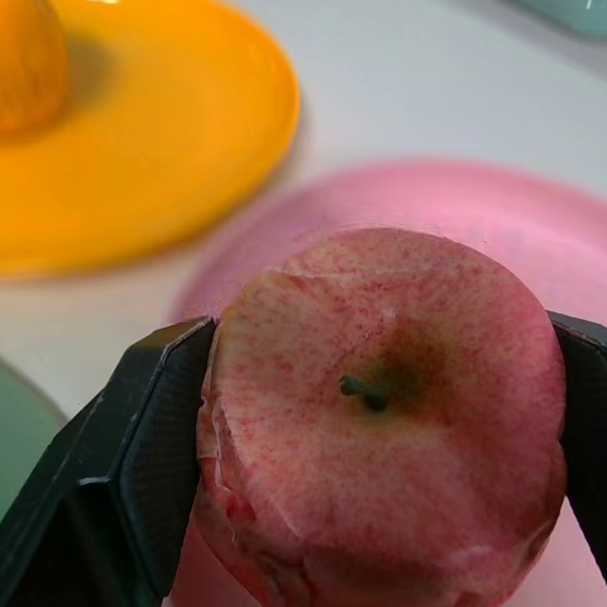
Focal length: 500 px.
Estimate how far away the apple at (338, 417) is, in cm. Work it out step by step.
Real span ≈ 5.6 cm
Opposite edges: (199, 417), (563, 417)
Apparent span = 563 − 199 = 364 px
Depth = focal length × real span ÷ apparent span = 500 × 5.6 ÷ 364 = 7.7 cm
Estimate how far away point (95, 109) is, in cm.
22.1
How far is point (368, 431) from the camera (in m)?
0.074
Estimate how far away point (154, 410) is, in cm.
6.7
